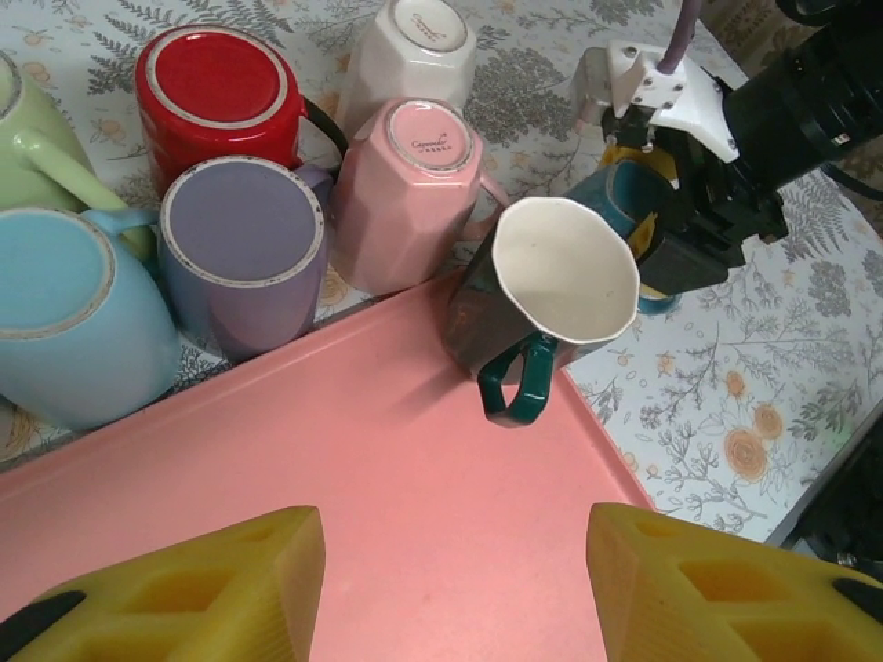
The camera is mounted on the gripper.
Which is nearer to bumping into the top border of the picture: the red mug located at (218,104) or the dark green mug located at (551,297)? The red mug.
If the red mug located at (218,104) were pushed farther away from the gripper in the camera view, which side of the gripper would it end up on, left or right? Left.
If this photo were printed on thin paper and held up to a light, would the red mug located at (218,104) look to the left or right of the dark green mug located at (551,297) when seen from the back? Right.
